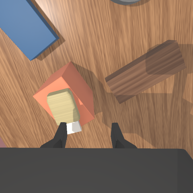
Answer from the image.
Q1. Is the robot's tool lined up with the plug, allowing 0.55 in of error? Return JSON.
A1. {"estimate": false}

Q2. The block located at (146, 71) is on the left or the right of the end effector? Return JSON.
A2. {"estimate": "right"}

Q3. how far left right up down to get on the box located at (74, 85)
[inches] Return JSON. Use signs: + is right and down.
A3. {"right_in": -0.8, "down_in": -0.7}

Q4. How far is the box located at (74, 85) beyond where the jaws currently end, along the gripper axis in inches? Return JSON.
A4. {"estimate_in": 2.8}

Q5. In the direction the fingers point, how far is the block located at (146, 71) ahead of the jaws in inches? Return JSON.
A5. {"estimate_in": 5.0}

